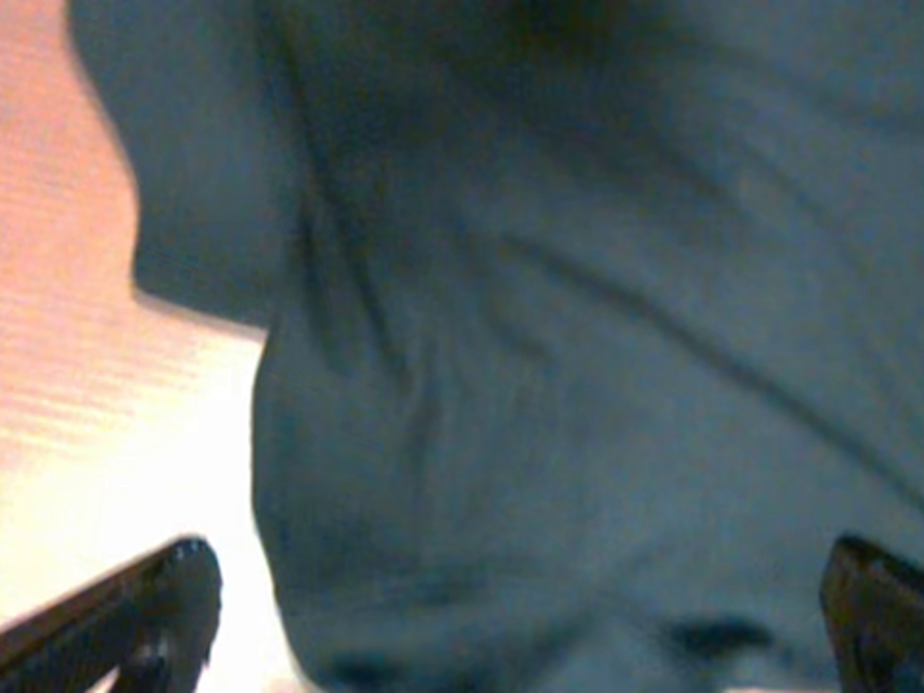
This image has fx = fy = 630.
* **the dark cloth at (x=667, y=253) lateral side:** right
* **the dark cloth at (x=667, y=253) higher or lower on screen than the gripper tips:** higher
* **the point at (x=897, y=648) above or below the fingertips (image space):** below
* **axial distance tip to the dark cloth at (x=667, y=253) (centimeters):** 18.0
